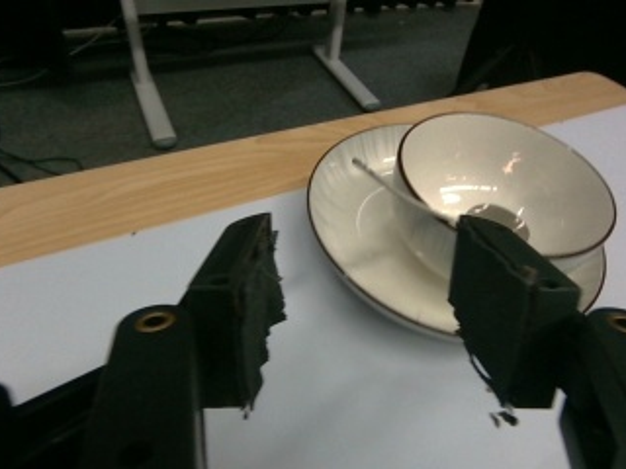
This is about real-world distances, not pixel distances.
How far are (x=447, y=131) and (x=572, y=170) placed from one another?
0.242ft

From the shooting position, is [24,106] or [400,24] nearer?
[24,106]

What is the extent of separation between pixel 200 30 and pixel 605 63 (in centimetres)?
155.1

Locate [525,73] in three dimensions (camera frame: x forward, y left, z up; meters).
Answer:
(1.326, -0.676, 0.514)

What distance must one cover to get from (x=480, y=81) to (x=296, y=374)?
142.7cm

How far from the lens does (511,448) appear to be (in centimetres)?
19.7

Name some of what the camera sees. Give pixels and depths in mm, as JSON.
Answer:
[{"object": "saucer", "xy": [351, 221], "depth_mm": 274}]

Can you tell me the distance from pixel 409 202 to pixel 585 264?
0.389ft

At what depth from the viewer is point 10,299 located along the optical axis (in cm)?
23.0

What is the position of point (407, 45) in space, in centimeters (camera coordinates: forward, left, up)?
(194.4, -43.9, 87.2)

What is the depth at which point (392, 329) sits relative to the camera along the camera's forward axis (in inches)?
9.28

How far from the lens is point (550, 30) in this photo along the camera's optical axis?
46.67 inches

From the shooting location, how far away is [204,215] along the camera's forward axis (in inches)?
11.11

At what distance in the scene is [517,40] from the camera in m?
1.28

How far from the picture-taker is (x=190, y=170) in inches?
13.44

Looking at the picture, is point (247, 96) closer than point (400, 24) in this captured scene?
Yes

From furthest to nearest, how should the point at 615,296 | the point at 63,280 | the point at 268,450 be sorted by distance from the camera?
the point at 615,296 > the point at 63,280 > the point at 268,450

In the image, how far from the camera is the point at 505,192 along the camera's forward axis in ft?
0.86
